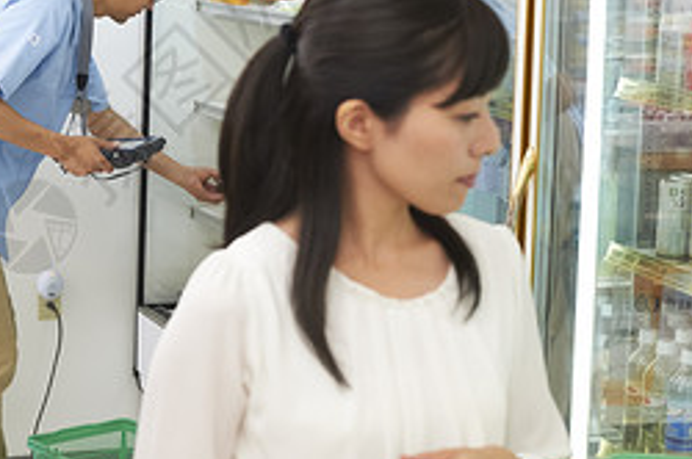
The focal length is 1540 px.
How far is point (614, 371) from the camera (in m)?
3.258
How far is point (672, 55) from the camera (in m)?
3.039
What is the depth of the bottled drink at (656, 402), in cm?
314.8
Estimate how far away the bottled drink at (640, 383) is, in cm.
319.7
